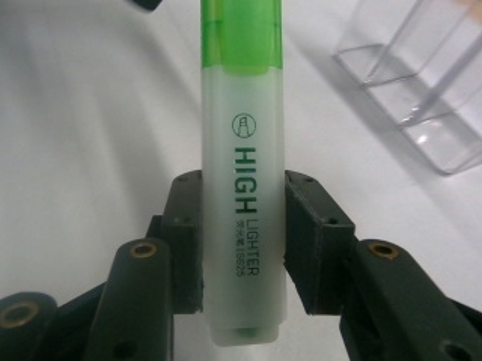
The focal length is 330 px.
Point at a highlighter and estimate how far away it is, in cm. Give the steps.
Position in the image: (241, 81)
Edge pixels: (203, 173), (284, 172)
Span in pixels = sqrt((284 - 203)^2 + (173 - 172)^2) = 81 px
Real span ≈ 2.2 cm
Distance = focal length * real span / span in pixels = 330 * 2.2 / 81 = 9.0 cm
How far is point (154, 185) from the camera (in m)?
0.177
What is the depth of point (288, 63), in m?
0.248
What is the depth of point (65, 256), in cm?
15.0
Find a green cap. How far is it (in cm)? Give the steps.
Position in the image: (241, 21)
Edge pixels: (202, 37), (280, 37)
Span in pixels = 280 - 202 = 78 px
Real span ≈ 2.1 cm
Distance = focal length * real span / span in pixels = 330 * 2.1 / 78 = 8.9 cm
